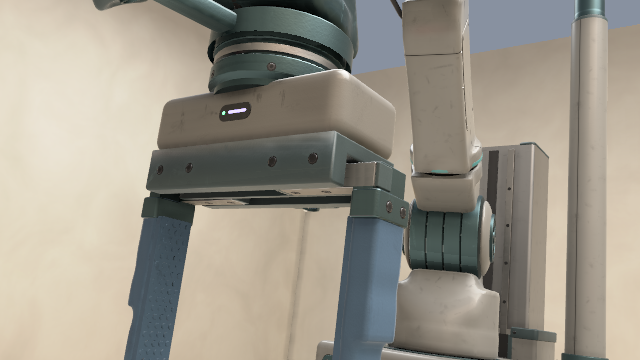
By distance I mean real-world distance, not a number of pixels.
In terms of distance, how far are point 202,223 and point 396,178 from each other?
326.5 centimetres

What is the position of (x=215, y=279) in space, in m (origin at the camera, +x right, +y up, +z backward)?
(-0.633, -0.603, -3.463)

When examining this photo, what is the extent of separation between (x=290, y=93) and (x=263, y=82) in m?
0.017

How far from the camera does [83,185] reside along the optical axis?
2791mm

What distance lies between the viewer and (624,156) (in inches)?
119.26

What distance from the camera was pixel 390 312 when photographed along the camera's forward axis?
0.707 feet

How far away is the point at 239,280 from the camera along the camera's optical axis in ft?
11.900

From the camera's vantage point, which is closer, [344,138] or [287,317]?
[344,138]

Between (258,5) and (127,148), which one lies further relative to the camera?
(127,148)

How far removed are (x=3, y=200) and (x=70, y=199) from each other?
1.013 ft

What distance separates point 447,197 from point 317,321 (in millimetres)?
3314

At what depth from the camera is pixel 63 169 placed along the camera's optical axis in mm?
2711

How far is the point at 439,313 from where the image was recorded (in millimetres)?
714

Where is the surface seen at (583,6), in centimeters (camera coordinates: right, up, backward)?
(40.9, 26.9, -88.8)

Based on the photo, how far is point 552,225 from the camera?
10.354 ft

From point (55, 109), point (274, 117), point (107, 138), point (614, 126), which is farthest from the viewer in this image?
point (614, 126)

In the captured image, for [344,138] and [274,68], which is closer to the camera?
[344,138]

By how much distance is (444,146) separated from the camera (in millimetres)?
692

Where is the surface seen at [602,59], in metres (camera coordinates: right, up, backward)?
(0.424, 0.181, -0.858)

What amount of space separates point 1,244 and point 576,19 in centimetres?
243.7

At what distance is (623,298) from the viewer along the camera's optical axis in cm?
286.7

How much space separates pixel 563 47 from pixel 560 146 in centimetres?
61.2

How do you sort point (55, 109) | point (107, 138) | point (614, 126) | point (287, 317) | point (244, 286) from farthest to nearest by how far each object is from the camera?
point (287, 317) > point (244, 286) > point (614, 126) > point (107, 138) > point (55, 109)
